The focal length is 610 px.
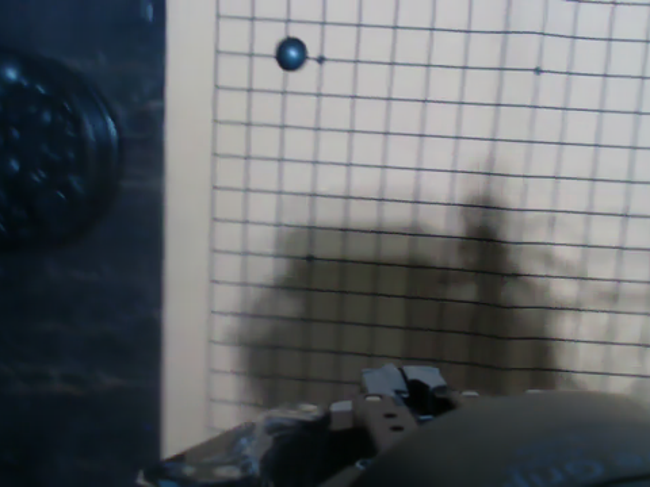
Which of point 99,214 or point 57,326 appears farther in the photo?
point 57,326

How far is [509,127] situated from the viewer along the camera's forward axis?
1.372 feet

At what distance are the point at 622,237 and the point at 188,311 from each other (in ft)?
1.004

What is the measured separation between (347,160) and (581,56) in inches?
6.47

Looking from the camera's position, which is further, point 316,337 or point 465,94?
point 316,337

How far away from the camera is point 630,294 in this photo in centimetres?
43.5

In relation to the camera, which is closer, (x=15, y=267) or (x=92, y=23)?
(x=92, y=23)

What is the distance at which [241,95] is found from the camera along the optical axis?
0.418 m

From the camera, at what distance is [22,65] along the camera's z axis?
374 millimetres

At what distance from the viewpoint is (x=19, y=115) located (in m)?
0.381

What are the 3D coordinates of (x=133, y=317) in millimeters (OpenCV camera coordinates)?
(-141, 55, 446)

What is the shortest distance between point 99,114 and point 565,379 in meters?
0.370

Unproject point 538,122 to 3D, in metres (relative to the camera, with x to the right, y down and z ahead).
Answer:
(0.141, -0.080, 0.417)

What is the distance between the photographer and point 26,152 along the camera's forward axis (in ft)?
1.271

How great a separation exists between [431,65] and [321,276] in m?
0.161

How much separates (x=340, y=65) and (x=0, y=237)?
0.821 ft

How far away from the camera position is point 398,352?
44.5cm

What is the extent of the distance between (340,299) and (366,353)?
0.145 ft

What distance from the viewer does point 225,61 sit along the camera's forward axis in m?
0.415

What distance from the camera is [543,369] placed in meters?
0.445

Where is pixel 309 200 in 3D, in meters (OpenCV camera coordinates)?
(-0.011, -0.030, 0.429)
